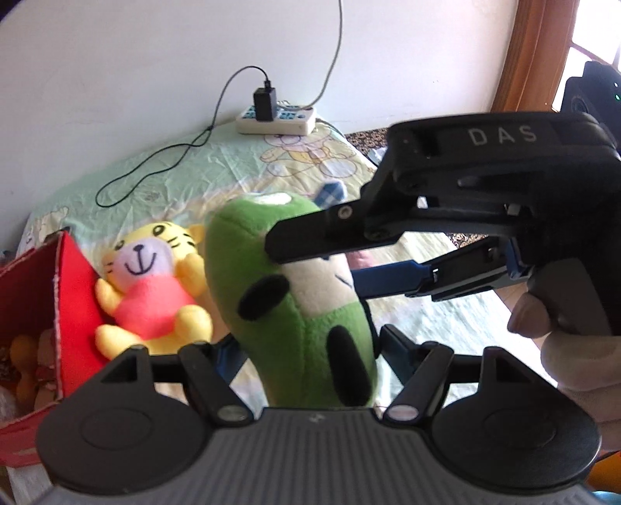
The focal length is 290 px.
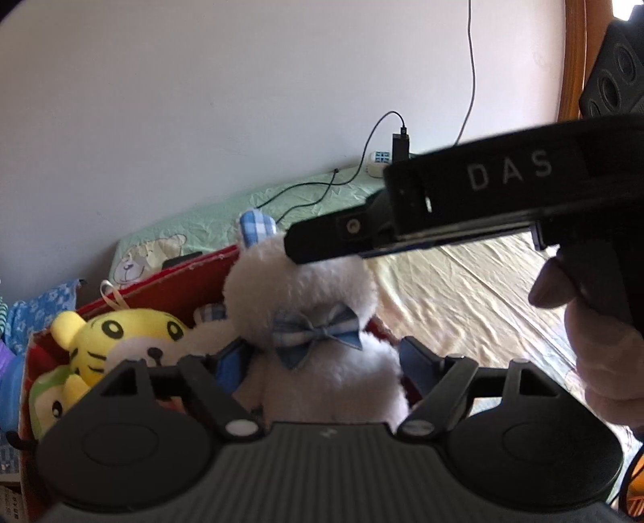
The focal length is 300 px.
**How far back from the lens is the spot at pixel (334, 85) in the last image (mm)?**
Looks like 568 millimeters.

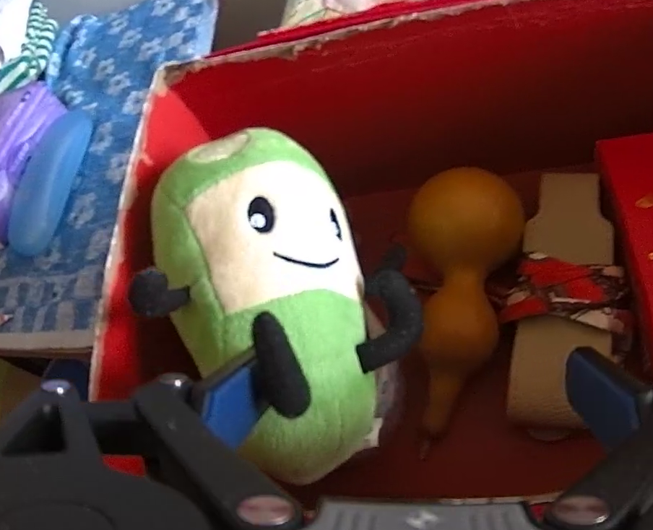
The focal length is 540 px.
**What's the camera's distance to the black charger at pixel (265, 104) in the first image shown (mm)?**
It's roughly 481 millimeters from the lens.

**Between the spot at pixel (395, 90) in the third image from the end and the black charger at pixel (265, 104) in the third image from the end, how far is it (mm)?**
It comes to 384 millimeters.

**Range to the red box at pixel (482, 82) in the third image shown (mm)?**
The red box at pixel (482, 82) in the third image shown sits about 227 millimeters away.

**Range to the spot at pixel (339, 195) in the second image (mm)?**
I'd say 590 millimeters.

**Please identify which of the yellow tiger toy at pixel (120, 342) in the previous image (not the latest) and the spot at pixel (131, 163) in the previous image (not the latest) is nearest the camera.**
The yellow tiger toy at pixel (120, 342) in the previous image (not the latest), by the look of it.

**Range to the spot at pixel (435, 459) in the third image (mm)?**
234 millimeters, roughly.

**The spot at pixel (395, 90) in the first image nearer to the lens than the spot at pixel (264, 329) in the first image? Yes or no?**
no

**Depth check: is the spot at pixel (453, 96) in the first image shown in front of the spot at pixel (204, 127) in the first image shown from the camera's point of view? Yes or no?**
no

